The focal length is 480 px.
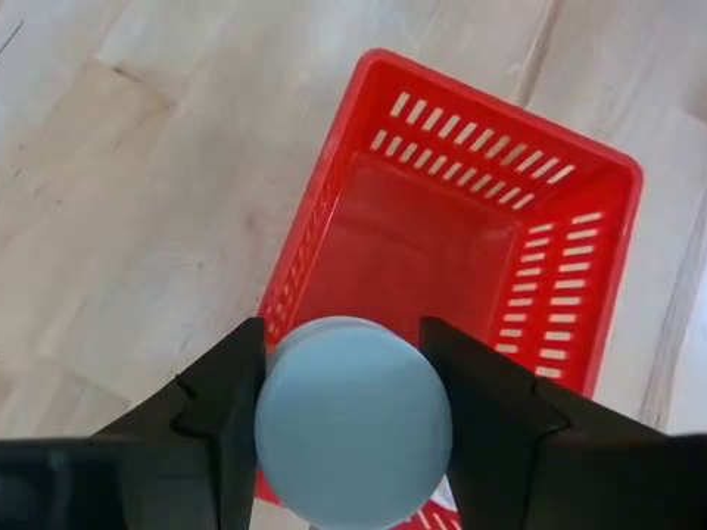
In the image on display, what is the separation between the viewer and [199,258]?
20.5cm

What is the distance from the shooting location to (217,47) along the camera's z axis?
0.730 ft

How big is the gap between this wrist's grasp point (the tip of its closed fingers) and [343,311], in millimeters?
100

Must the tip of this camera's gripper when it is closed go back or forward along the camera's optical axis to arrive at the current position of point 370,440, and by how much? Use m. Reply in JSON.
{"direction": "back", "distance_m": 0.026}

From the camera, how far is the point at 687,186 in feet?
0.869

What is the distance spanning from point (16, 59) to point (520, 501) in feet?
0.832

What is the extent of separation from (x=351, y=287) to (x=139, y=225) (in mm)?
97

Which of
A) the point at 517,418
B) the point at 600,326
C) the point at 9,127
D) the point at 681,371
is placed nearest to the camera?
the point at 517,418

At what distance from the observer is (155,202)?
205 mm

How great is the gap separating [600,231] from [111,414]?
0.207 meters

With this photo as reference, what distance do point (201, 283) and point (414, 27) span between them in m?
0.167

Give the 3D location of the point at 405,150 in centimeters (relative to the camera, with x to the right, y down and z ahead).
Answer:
(2.3, -5.1, 21.5)

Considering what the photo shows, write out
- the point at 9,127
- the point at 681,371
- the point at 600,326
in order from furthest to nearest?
the point at 681,371 > the point at 9,127 > the point at 600,326

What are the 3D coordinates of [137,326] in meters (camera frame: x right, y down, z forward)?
(-0.091, 0.026, 0.194)

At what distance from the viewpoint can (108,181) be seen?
201mm

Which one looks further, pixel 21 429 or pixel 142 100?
pixel 142 100

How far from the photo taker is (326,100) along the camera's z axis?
9.00 inches

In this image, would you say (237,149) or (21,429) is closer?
(21,429)

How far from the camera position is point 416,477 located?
0.083m

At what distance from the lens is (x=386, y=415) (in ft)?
0.277

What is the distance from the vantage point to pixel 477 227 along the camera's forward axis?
0.752ft

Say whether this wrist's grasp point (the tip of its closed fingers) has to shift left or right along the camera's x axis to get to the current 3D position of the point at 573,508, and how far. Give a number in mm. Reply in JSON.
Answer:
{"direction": "right", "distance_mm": 26}

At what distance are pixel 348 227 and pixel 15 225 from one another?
14.4cm

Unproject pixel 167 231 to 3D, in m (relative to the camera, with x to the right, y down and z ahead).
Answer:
(-0.082, -0.015, 0.204)

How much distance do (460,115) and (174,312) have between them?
0.142 m

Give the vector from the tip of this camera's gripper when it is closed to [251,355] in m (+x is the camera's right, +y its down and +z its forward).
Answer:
(-0.018, -0.002, -0.026)
